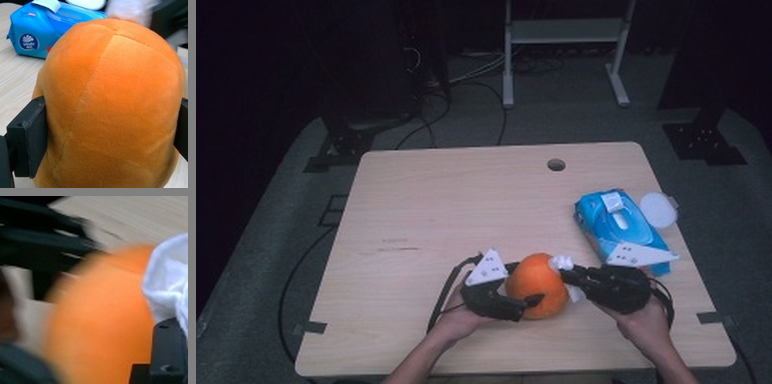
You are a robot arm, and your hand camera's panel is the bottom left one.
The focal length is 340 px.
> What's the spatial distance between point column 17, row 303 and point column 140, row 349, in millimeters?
Somewhere around 131 mm.
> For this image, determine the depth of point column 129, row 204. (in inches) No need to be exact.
20 in, roughly.
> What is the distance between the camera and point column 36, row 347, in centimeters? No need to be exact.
32 cm.
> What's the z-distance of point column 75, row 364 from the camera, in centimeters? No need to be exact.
Roughly 11 cm.
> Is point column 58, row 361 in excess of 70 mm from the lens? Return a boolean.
True
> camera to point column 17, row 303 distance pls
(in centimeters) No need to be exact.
Somewhere near 22 cm.
